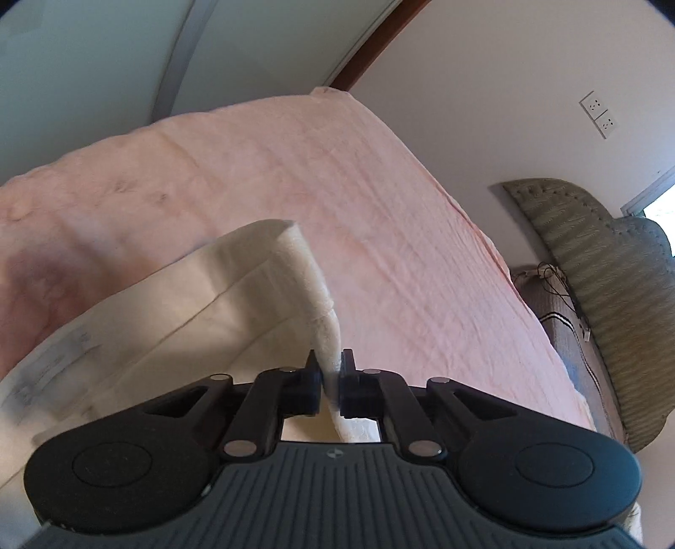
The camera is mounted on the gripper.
Please tell me the depth of the spot at pixel <360, 57> as seen from the camera. (in cm)
~104.1 centimeters
depth check: the spot at pixel <466, 237> vs the spot at pixel <137, 377>, which is farther
the spot at pixel <466, 237>
At what distance from the camera does the spot at pixel <465, 152> appear? (in cm)
~109.9 centimeters
